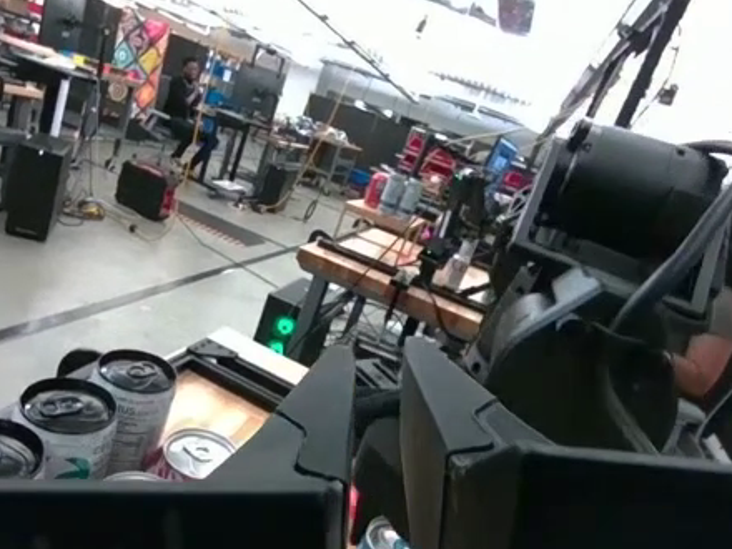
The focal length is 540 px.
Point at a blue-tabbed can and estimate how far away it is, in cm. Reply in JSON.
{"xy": [378, 539], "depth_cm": 32.3}
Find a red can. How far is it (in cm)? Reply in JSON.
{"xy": [193, 453], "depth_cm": 35.9}
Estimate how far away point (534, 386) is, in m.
0.18
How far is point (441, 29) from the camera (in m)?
4.74
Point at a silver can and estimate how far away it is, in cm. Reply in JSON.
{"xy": [67, 408], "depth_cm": 30.8}
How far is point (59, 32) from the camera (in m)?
3.92
